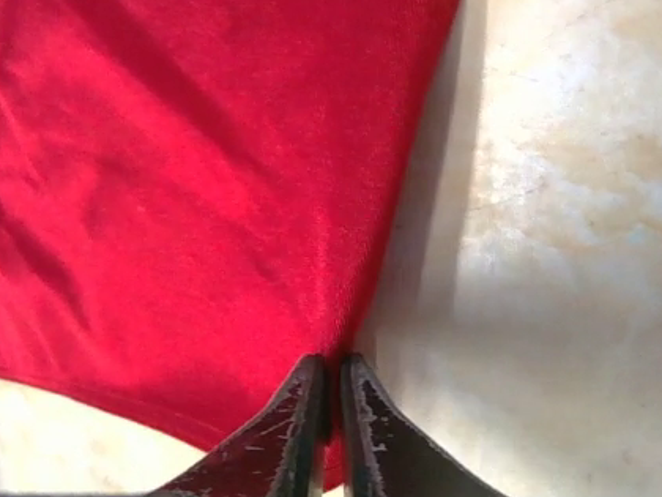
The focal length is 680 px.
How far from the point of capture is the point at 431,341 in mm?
145

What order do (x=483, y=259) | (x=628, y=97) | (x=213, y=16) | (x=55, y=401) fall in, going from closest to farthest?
(x=628, y=97) < (x=483, y=259) < (x=213, y=16) < (x=55, y=401)

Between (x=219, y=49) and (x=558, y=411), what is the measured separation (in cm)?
11.1

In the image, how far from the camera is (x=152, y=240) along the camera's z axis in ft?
0.689

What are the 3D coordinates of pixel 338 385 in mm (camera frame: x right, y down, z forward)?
(2, 31, 155)

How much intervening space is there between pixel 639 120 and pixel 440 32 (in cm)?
3.8

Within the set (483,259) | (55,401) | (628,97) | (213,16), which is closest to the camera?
(628,97)

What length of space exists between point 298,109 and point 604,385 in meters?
0.085

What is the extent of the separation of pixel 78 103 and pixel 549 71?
15.6 centimetres

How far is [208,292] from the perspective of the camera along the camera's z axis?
0.649 feet

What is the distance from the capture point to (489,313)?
0.436 feet

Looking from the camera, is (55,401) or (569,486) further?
(55,401)

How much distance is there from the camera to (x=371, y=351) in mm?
158

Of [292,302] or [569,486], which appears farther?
[292,302]

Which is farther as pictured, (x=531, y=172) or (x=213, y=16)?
(x=213, y=16)

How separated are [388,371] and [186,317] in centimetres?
7.9

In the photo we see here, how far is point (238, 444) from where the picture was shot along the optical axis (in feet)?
0.307

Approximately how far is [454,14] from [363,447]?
0.076m

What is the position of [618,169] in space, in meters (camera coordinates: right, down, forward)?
(0.046, -0.013, 0.108)

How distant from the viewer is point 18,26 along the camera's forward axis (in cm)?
22.9

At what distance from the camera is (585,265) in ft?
0.382

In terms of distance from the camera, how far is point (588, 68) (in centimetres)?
10.7

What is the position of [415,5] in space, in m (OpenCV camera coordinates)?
(0.015, -0.044, 0.124)
